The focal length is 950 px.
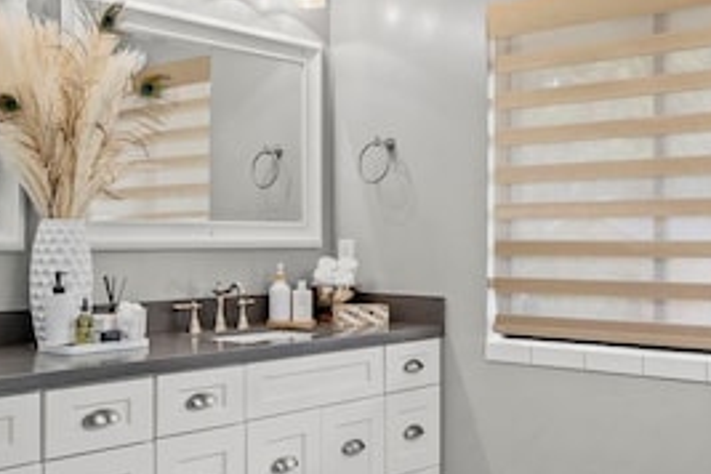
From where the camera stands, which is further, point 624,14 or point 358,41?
point 358,41

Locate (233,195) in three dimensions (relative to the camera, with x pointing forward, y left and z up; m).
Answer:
(3.75, 0.47, 0.16)

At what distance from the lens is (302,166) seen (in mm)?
4012

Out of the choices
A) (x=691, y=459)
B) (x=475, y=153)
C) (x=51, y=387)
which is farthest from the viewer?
(x=475, y=153)

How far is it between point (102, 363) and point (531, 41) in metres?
1.94

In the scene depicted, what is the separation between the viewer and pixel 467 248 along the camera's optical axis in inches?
145

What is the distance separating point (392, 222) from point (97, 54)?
4.70 feet

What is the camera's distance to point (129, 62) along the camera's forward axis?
300 cm

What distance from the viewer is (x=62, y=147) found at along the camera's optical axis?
296 cm

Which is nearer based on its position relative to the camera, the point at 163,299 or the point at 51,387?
the point at 51,387

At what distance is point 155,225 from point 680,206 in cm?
184

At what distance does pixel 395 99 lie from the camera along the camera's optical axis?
12.8 feet

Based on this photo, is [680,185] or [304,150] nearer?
[680,185]

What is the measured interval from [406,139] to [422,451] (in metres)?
1.25

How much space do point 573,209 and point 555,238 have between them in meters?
0.14

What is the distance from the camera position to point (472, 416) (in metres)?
3.65

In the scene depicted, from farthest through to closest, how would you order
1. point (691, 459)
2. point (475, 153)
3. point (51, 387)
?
point (475, 153) > point (691, 459) > point (51, 387)

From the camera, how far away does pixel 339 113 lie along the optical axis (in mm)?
4105

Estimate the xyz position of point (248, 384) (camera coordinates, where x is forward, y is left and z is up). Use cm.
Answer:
(301, 33, -47)

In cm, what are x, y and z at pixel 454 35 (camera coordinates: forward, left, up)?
(372, -40, 79)

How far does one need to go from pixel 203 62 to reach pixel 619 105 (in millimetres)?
1568

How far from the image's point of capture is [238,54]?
378cm

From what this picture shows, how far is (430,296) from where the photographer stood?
3.79 meters
